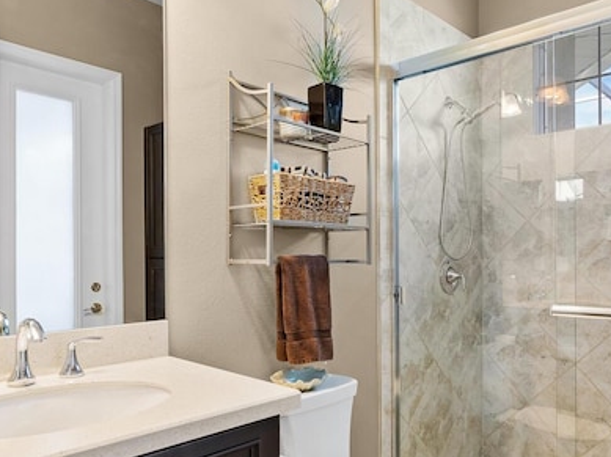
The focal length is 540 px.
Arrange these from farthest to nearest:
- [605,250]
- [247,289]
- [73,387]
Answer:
1. [605,250]
2. [247,289]
3. [73,387]

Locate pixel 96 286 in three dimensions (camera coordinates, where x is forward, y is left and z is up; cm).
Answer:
(142, 53, -15)

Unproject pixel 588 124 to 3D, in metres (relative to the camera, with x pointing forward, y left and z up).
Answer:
(2.09, -1.12, 0.41)

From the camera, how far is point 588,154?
80.8 inches

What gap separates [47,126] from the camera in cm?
137

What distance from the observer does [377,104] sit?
2208mm

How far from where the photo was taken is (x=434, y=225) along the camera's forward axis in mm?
2323

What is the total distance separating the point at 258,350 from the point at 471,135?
1309mm

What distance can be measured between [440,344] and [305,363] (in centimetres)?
89

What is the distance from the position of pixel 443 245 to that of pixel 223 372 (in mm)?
1308

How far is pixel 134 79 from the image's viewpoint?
1525 mm

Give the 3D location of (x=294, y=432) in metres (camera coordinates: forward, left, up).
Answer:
(1.51, 0.03, -0.57)

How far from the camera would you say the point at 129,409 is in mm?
1215

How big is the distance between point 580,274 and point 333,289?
98cm

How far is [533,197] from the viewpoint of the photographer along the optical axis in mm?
2122

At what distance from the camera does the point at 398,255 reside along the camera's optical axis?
2.25 m

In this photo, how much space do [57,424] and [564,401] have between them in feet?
6.12

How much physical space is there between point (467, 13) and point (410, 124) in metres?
0.91

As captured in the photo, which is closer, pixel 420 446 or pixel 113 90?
pixel 113 90

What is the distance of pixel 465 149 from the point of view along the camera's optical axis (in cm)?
233

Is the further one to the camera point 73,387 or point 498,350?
point 498,350

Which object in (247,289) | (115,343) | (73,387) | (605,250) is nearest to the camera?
(73,387)

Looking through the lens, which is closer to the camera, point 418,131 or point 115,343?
point 115,343
